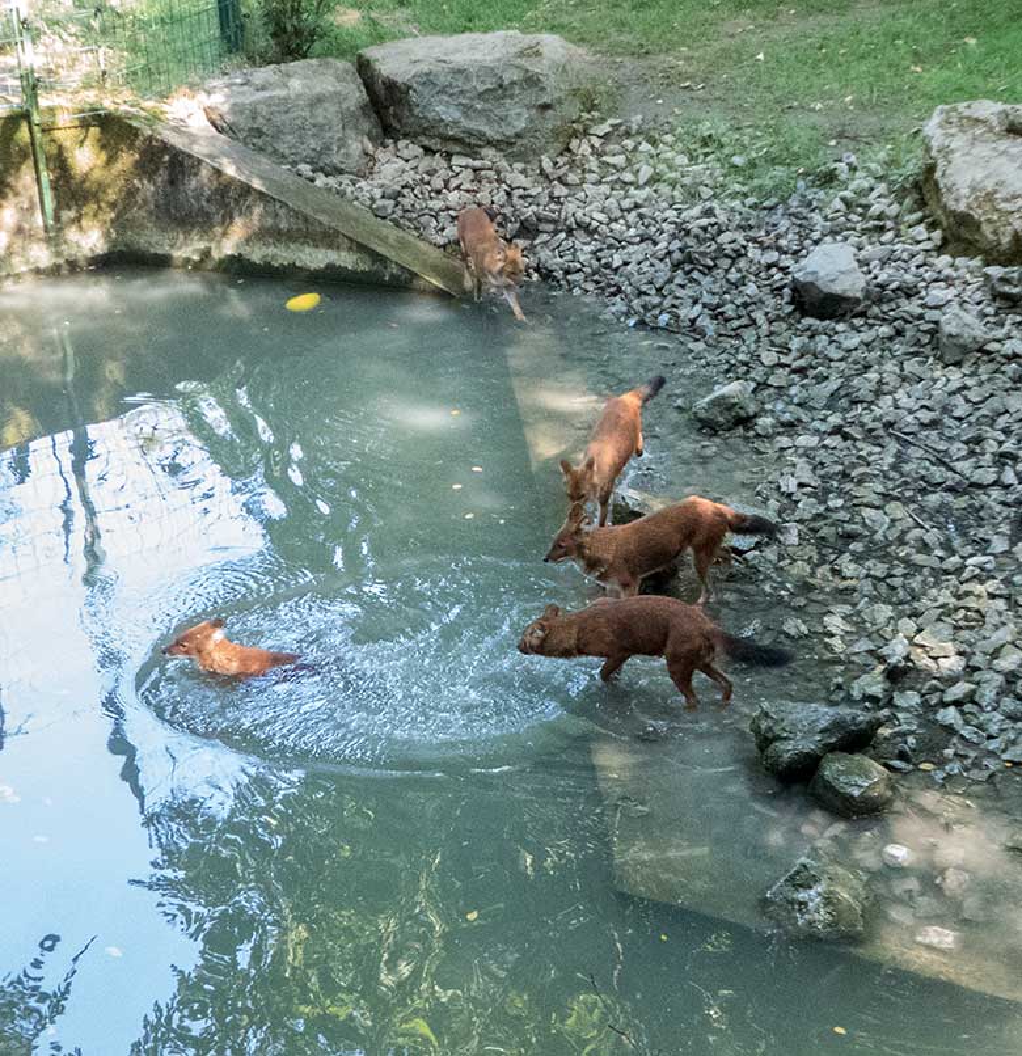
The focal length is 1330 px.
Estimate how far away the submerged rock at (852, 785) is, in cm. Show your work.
Edge pixels: (808, 788), (896, 788)
Actual span ≈ 39.4 cm
Span in the image = 896 - 808 = 88 px
Distance from the camera = focal length · actual span / span in the image = 1330 · 39.4 / 88 = 595.5 cm
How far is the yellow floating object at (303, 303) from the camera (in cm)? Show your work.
Edge pixels: (285, 306), (321, 299)
Actual span ≈ 33.0 cm
Span in the image = √((321 - 285)² + (306 - 299)²) = 37 px
Distance from the camera = focal length · actual span / span in the image = 1330 · 33.0 / 37 = 1186.2 cm
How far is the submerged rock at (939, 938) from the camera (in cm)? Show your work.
Edge pixels: (915, 934), (957, 946)
Actual span ≈ 17.2 cm
Span in the image = √((957 - 915)² + (946 - 934)²) = 44 px
Distance from the camera = focal length · actual span / span in the image = 1330 · 17.2 / 44 = 519.9 cm
